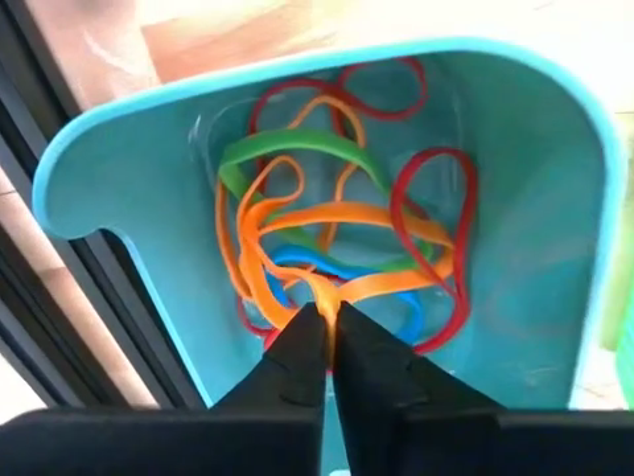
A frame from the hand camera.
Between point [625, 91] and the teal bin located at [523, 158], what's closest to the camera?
It looks like the teal bin located at [523, 158] is nearer.

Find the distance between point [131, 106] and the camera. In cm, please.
I'd estimate 6.7 centimetres.

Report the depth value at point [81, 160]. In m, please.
0.080 metres or so.

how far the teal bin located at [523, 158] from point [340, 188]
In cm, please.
About 5.4 centimetres, straight-line.

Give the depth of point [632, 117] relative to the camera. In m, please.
Close to 0.123 metres.

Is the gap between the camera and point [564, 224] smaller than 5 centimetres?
no

